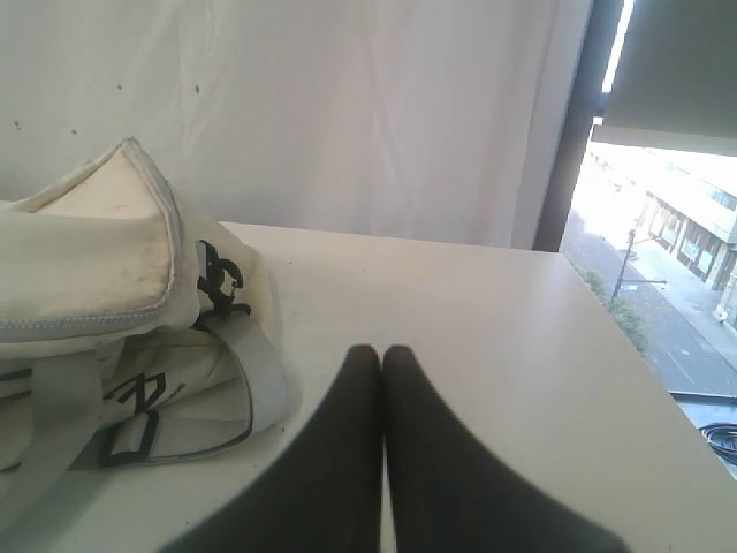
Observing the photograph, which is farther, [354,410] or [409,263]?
[409,263]

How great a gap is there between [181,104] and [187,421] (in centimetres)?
45.7

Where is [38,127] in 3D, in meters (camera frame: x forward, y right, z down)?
(0.745, -0.428, -0.161)

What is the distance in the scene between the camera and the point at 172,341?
45.1 cm

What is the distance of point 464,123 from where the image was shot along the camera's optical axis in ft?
2.425

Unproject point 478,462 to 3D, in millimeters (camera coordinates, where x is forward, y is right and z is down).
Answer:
(75, 15, 28)

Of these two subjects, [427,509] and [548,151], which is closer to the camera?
[427,509]

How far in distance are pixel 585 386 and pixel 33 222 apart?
1.467 ft

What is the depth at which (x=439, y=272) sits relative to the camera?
66.3cm

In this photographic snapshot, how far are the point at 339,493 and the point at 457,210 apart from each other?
2.414 feet

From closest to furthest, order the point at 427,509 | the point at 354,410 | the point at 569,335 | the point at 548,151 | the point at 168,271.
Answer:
the point at 427,509 < the point at 354,410 < the point at 168,271 < the point at 569,335 < the point at 548,151

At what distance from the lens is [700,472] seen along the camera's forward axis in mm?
398

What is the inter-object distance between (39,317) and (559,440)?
357 mm

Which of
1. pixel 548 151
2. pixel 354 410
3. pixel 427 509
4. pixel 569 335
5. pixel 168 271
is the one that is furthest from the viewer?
pixel 548 151

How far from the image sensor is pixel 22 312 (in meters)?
0.339

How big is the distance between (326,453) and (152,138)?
748mm

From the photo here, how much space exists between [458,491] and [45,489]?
363 millimetres

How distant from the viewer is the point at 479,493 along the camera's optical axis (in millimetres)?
67

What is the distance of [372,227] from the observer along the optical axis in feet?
2.612

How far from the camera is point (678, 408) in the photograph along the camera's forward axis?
461mm

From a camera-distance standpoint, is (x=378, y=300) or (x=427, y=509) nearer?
(x=427, y=509)

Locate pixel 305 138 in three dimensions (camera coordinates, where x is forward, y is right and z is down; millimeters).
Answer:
(748, -81, -148)

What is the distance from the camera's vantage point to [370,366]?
0.106 metres
